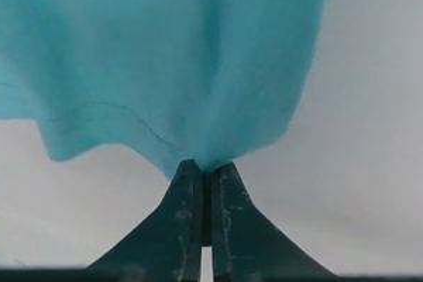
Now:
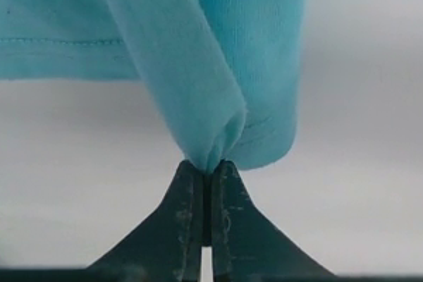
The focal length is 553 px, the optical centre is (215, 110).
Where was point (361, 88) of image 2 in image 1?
[318, 229]
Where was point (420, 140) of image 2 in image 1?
hidden
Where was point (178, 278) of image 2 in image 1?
on the gripper
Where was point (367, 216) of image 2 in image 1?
out of view
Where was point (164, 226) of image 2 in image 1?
on the gripper
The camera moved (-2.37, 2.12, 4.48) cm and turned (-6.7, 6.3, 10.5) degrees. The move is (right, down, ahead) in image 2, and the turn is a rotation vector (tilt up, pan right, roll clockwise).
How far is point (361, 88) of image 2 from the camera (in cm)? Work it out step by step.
Match in image 1: (318, 229)
Lens distortion: small
Corrected for the turn = (318, 229) rotated by (6.7, -6.3, -10.5) degrees = (269, 147)
Shift in x = 269 − 361 = -92 px
Pixels from centre = 269 − 215 = 54 px
Depth = (focal length × move right − pixels from centre × move ahead) ÷ shift = (553 × (-2.37) − 54 × 4.48) ÷ (-92) = (-1310.61 − 241.92) ÷ (-92) = -1552.53 ÷ (-92) = 16.9 cm
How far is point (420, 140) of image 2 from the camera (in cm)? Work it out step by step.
Match in image 1: hidden, so can't triangulate
Depth ≈ 18.7 cm
